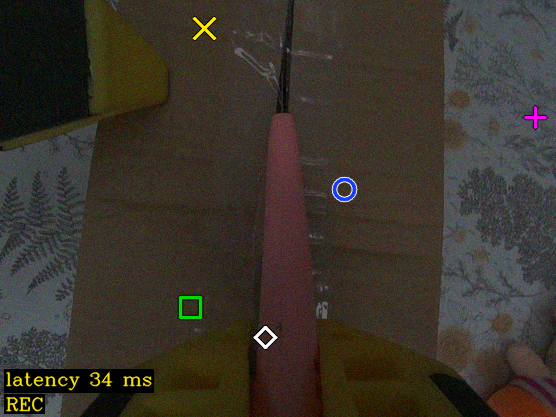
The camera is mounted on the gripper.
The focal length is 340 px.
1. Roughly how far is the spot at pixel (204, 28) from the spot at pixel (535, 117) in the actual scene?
36.5cm
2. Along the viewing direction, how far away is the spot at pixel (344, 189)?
13.5cm
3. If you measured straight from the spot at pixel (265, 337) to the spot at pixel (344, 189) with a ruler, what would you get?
7.8cm
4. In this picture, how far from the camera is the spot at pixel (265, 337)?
7.1cm
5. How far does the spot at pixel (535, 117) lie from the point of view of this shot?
34.8cm
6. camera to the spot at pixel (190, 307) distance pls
12.3cm
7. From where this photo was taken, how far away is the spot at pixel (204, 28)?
13.4cm
